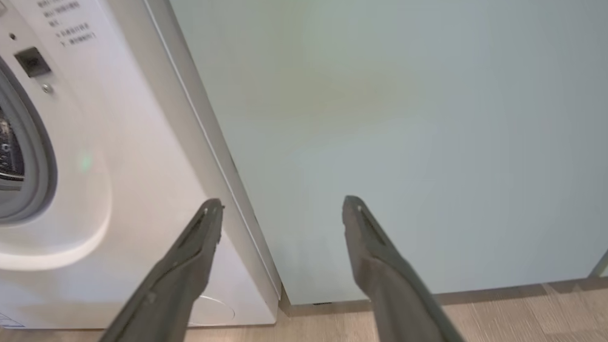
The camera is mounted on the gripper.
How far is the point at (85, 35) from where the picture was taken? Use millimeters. 184 mm
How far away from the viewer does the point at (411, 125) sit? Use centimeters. 25.0 cm
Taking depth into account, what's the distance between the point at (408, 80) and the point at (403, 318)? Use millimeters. 193 mm
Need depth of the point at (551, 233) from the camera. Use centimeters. 35.0 cm
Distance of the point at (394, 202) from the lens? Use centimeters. 30.9 cm
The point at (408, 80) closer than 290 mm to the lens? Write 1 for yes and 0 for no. 1
